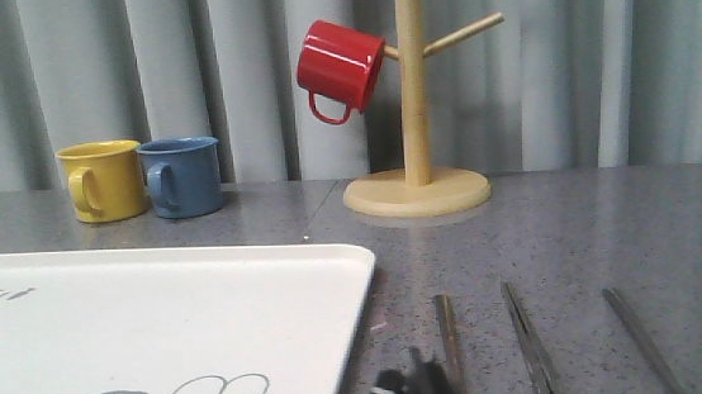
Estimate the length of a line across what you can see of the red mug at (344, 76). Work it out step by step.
Real span ≈ 7.3 cm
Endpoints: (298, 63), (374, 86)
Apparent span = √((374 − 298)² + (86 − 63)²) = 79 px
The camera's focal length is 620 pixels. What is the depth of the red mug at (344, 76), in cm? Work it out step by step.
Depth = focal length × real span / apparent span = 620 × 7.3 / 79 = 57.3 cm
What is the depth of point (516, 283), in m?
0.420
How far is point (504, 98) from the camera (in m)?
0.691
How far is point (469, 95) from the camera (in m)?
0.696
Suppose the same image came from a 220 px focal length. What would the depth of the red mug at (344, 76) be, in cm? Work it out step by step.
Depth = focal length × real span / apparent span = 220 × 7.3 / 79 = 20.3 cm
